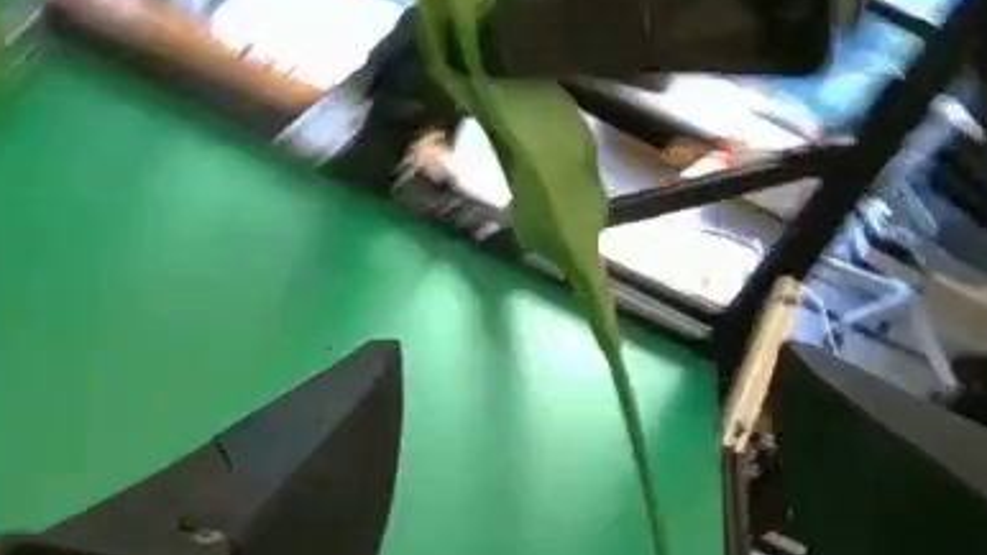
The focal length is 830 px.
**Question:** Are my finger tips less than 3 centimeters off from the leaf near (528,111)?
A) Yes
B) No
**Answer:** B

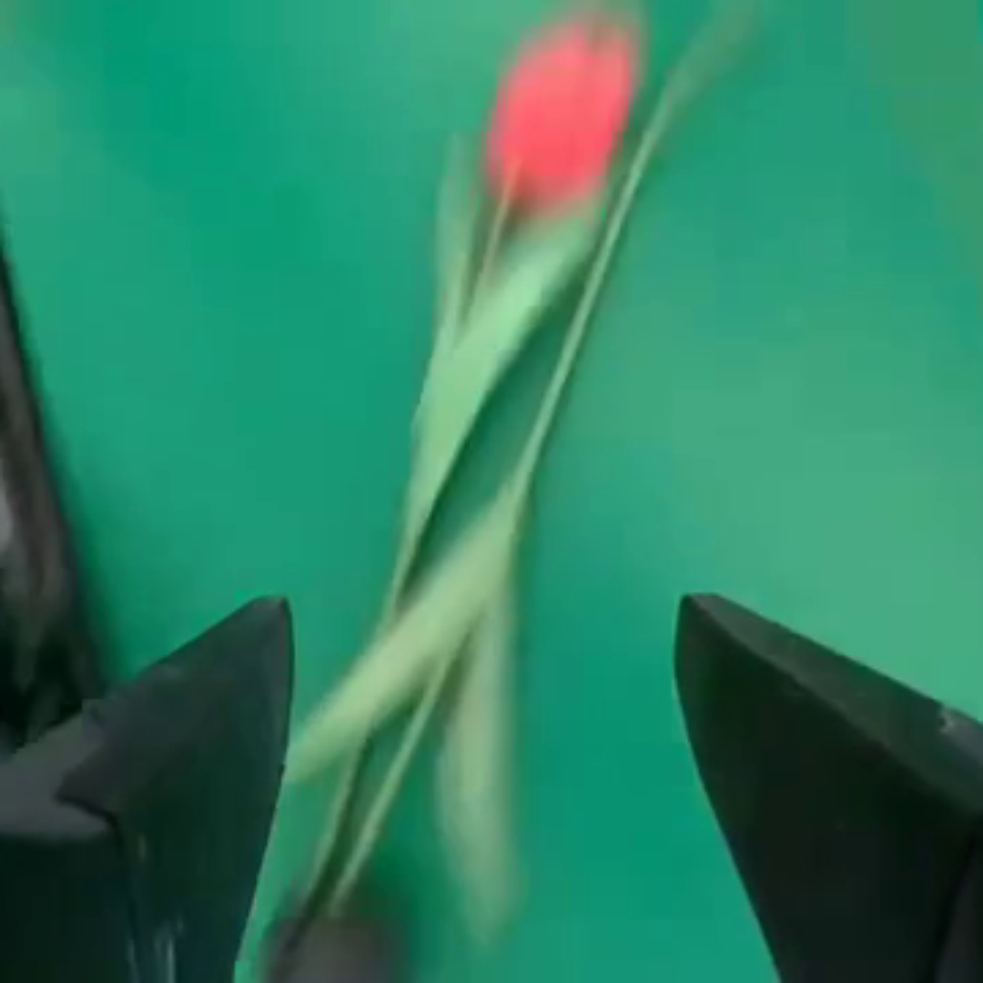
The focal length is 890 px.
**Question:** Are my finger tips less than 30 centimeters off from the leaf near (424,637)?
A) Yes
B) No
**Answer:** A

